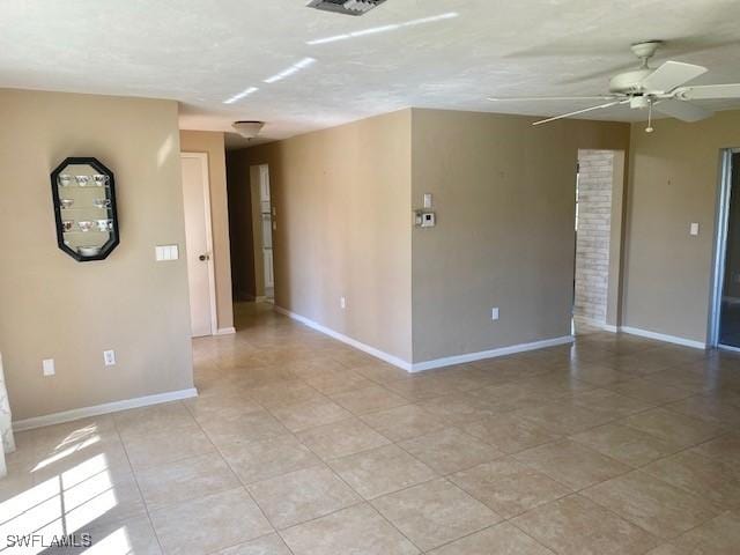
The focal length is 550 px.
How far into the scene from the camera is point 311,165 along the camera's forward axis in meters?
6.34

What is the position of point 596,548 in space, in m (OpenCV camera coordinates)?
(1.01, 1.21, 2.46)

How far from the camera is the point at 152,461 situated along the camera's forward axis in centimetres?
333

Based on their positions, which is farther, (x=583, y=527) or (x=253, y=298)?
(x=253, y=298)

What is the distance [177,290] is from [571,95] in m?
3.36

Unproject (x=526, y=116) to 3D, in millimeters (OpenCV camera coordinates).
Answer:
(1485, -1529, 5227)

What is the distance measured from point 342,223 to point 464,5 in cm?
374

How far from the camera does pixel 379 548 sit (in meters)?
2.48

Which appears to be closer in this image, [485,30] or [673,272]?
[485,30]

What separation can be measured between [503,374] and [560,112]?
2.44 meters

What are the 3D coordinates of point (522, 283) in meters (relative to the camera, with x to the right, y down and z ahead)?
(1.52, 0.06, 5.50)

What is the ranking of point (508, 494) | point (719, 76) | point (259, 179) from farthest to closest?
point (259, 179) → point (719, 76) → point (508, 494)

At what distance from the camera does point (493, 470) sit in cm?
317

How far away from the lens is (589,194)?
6578 millimetres

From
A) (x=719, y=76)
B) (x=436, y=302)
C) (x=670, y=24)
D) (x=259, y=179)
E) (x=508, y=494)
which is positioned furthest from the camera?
(x=259, y=179)

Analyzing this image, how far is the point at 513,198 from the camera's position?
209 inches

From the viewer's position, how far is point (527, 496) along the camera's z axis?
2889 millimetres

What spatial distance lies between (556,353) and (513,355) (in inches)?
17.9

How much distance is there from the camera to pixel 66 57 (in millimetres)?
2848

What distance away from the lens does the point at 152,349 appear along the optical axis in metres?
4.25

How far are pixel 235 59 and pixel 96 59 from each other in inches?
28.5

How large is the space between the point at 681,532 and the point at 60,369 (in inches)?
155

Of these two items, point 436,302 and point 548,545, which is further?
point 436,302
